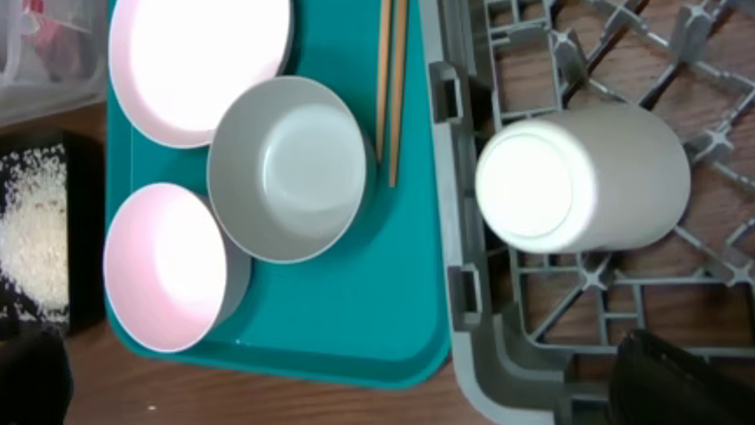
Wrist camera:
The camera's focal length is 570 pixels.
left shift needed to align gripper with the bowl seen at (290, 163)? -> Yes
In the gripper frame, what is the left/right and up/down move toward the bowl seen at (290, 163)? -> Left by 3.6 cm, down by 10.8 cm
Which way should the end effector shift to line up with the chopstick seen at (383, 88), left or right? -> Right
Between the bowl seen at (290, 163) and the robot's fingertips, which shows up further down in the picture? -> The robot's fingertips
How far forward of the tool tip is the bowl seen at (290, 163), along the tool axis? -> 29.8 cm
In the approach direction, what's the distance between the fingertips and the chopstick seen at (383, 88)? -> 29.2 cm
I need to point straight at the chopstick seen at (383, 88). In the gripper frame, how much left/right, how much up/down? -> Right by 2.9 cm, down by 4.9 cm
